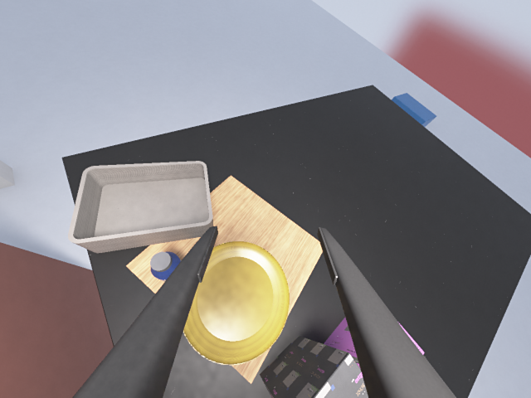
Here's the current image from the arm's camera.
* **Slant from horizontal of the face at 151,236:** 89 deg
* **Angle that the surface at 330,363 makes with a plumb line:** 0 deg
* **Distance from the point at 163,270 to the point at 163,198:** 21.4 centimetres
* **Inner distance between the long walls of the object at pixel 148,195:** 15.7 centimetres
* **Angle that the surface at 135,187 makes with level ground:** 0 deg
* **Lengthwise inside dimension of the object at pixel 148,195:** 23.2 centimetres
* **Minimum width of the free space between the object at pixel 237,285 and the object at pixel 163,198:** 3.7 centimetres
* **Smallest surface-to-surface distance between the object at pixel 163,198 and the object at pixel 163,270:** 4.3 centimetres
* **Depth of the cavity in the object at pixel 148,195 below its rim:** 6.2 centimetres
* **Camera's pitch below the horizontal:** 58 deg
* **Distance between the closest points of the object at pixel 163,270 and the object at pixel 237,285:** 0.7 centimetres
